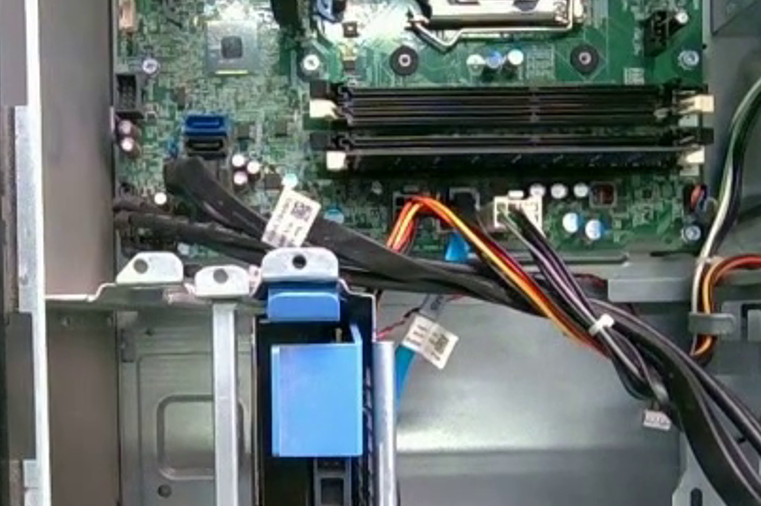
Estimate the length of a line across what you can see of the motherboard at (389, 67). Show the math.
Actual size ≈ 24.4 cm
Opposite edges: (116, 67), (701, 67)
Size in the image = 701 - 116 = 585 px
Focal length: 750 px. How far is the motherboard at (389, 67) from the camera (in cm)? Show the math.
Distance from the camera = focal length × actual size / size in the image = 750 × 24.4 / 585 = 31.3 cm
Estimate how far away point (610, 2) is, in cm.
30.9
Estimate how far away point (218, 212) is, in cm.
25.7
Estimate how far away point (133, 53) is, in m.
0.31
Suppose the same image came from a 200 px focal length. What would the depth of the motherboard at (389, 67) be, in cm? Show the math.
Distance from the camera = focal length × actual size / size in the image = 200 × 24.4 / 585 = 8.3 cm
